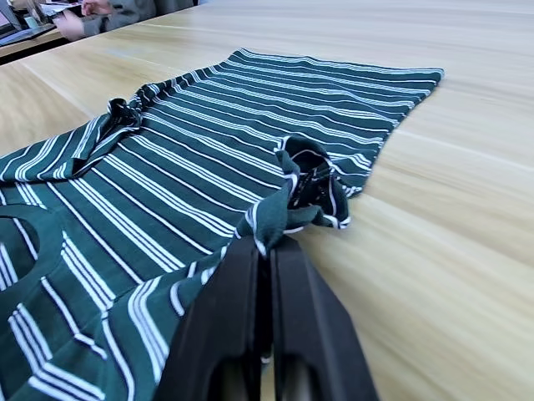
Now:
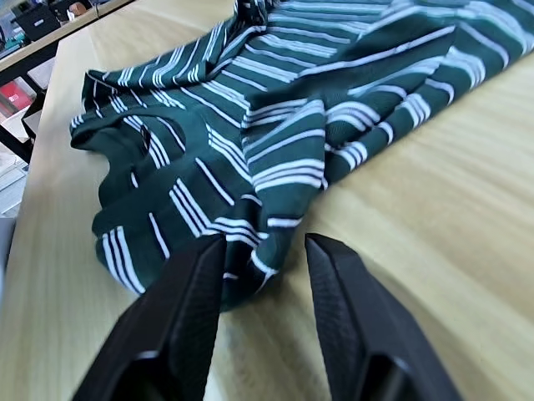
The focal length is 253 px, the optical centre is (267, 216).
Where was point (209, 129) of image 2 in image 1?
[65, 237]
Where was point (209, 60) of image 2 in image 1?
[80, 156]
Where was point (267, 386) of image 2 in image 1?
out of view
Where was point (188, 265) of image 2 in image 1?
on the gripper
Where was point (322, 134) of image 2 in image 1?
moved
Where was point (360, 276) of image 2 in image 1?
on the gripper
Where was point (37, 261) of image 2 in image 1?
out of view
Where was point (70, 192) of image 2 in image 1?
out of view
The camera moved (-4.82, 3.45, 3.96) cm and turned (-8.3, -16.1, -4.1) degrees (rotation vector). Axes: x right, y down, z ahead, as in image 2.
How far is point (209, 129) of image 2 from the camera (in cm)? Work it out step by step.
In image 1: (65, 237)
Lens distortion: small
Corrected for the turn = (65, 237) rotated by (8.3, 16.1, 4.1) degrees = (162, 190)
Disparity in y = 190 - 129 = 61 px
Pixels from centre = 190 - 216 = -26 px
Depth = (focal length * move down - pixels from centre * move ahead) / disparity = (253 * 3.45 - (-26) * 3.96) / 61 = (872.85 - (-102.96)) / 61 = 975.81 / 61 = 16.0 cm
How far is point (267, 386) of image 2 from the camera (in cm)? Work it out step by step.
In image 1: out of view, so can't triangulate
Depth ≈ 8.0 cm
